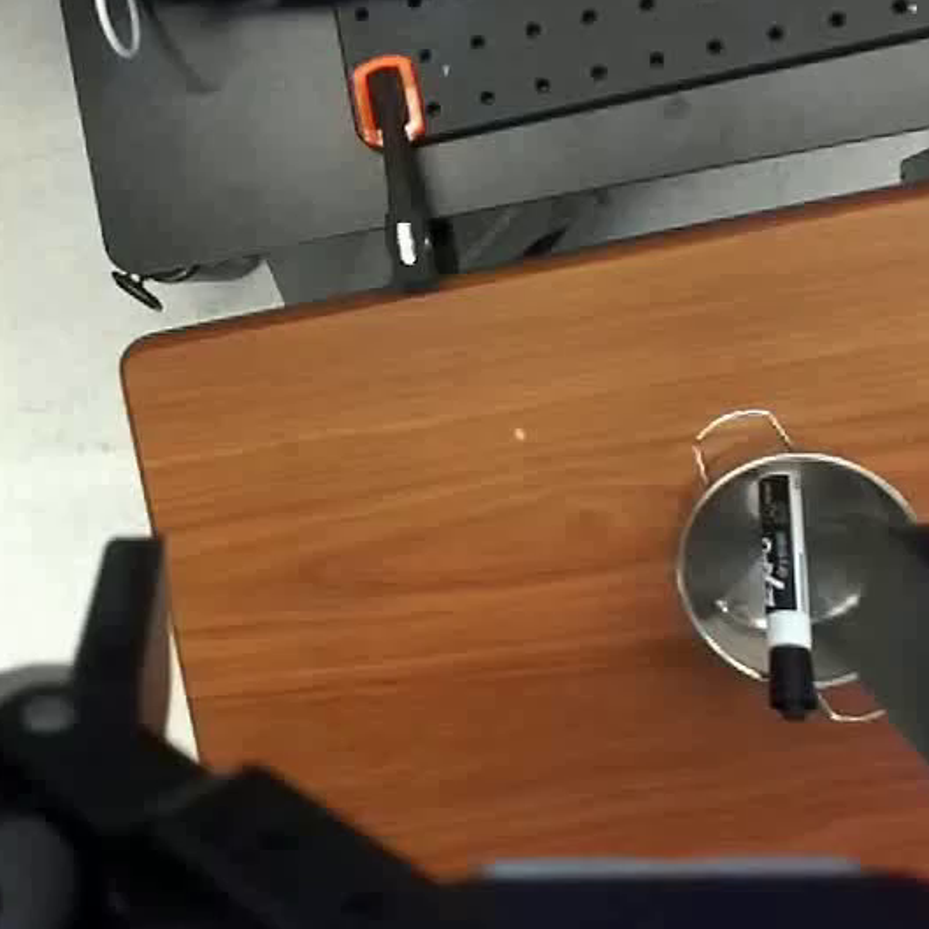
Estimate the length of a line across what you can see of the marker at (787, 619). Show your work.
Real size ~ 10.6 cm
Endpoints: (776, 472), (795, 721)
Size in pixels = sqrt((795 - 776)**2 + (721 - 472)**2) = 250 px
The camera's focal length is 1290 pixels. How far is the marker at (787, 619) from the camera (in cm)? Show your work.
Distance = focal length * real size / size in pixels = 1290 * 10.6 / 250 = 54.7 cm
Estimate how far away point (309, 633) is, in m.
0.645
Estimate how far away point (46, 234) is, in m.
1.488
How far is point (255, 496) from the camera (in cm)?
64.4
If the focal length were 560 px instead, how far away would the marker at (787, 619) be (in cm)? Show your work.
Distance = focal length * real size / size in pixels = 560 * 10.6 / 250 = 23.7 cm
